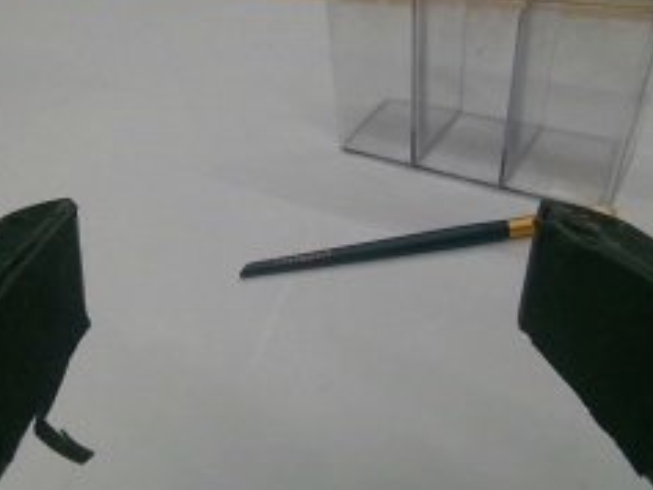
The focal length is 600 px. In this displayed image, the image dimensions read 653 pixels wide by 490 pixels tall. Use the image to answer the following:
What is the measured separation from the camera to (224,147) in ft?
1.068

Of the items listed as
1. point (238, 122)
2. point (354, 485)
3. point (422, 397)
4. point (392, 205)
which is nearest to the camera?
point (354, 485)

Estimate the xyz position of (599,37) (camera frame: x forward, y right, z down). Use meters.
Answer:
(0.213, 0.092, -0.071)

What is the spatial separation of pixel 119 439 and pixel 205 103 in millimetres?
229

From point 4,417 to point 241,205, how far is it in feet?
0.721

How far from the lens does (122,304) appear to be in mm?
242

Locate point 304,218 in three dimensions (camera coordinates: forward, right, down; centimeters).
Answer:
(27.4, -1.1, -1.2)

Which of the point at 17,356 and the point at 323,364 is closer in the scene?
the point at 17,356

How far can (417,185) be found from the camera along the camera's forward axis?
0.286 metres

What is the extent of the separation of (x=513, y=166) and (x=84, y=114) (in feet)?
0.863

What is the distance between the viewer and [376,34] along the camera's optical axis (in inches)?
10.10

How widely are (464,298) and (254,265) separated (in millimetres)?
83

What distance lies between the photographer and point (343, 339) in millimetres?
222

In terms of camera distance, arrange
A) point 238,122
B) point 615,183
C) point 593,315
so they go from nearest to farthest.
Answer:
point 593,315 < point 615,183 < point 238,122

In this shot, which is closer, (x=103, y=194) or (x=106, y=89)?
(x=103, y=194)

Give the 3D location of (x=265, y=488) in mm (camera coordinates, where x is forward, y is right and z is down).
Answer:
(182, -19, 73)

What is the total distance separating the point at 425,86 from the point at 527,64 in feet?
0.144

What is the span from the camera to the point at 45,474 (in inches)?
7.37

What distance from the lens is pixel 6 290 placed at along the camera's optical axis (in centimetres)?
7.0

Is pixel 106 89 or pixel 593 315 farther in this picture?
pixel 106 89

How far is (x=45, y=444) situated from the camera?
19.5cm

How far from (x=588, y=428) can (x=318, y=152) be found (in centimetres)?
17.9

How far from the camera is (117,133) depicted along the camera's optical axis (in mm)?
348
